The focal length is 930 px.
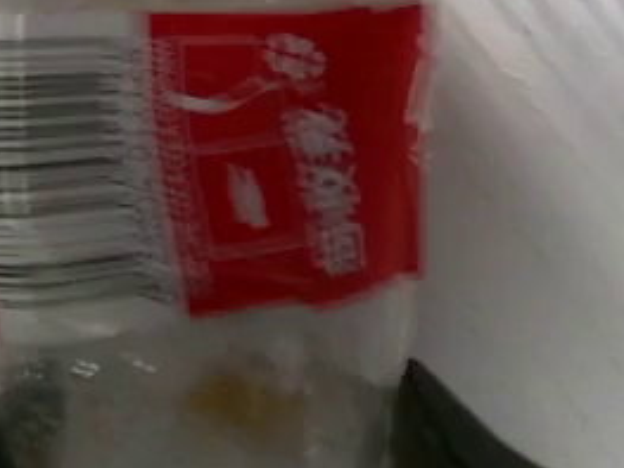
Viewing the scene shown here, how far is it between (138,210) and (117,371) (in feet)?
0.07

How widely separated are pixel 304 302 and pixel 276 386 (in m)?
0.01

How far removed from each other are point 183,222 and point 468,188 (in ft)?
0.20

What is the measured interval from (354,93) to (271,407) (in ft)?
0.13

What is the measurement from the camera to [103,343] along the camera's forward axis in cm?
10.7

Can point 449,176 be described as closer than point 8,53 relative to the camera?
No

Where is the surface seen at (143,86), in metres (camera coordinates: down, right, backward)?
(-0.016, -0.018, -0.100)

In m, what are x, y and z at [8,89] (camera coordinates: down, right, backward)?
(-0.015, -0.032, -0.096)

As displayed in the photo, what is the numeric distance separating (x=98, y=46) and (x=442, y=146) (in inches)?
2.59

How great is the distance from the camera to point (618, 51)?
0.466 ft

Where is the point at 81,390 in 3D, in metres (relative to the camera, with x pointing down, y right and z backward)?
(0.019, -0.028, -0.109)

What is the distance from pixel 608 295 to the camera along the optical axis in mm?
155

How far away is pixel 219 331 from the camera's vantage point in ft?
0.36

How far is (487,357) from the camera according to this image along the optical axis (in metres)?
0.16

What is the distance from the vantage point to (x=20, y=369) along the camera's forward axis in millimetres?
108

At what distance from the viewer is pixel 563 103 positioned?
0.475ft

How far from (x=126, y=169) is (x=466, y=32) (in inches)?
2.52

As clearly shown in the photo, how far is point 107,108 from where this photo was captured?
9.9cm

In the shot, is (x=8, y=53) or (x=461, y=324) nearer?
(x=8, y=53)

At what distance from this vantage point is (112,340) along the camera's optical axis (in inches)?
4.20

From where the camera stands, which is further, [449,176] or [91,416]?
[449,176]
